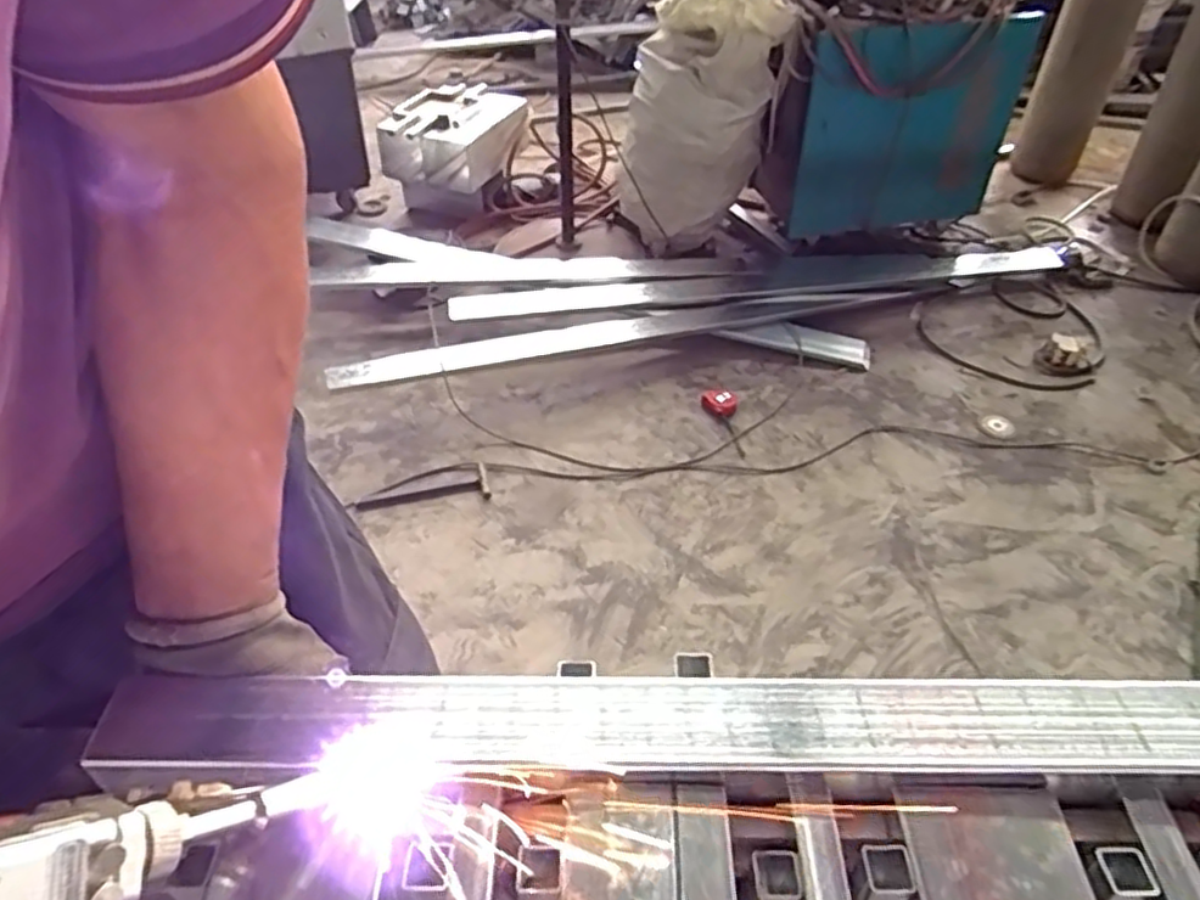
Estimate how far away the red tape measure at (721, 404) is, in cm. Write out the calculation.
Opposite edges: (700, 404), (738, 404)
True size ≈ 8.9 cm
Size in pixels = 738 − 700 = 38 px
Focal length ≈ 800 px
Depth = focal length × true size / size in pixels = 800 × 8.9 / 38 = 187.4 cm
